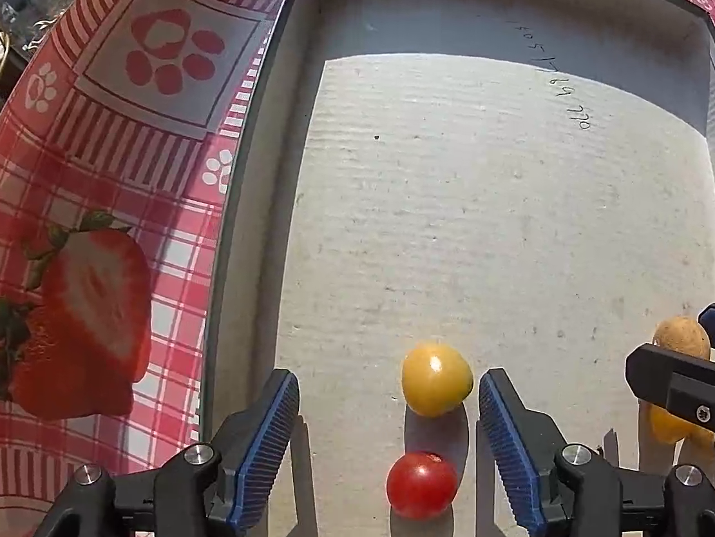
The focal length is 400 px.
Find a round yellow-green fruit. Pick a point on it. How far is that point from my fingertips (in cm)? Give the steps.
Where the fingertips would meet: pixel (387, 378), depth ≈ 13.1 cm
Round yellow-green fruit: pixel (436, 373), depth ≈ 11.2 cm
Forward = object depth - fingertip depth = 11.2 - 13.1 = -1.9 cm
Right of the fingertips ≈ 1.4 cm
Down from the fingertips ≈ -0.6 cm
Total distance = √(forward² + right² + down²) = √((-1.9)² + 1.4² + (-0.6)²) = 2.4 cm
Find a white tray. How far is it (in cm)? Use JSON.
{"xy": [429, 178], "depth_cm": 13.9}
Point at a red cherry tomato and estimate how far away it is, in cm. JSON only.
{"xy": [422, 481], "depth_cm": 10.6}
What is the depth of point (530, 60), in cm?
14.9
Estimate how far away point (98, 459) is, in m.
0.118
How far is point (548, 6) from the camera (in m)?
0.155
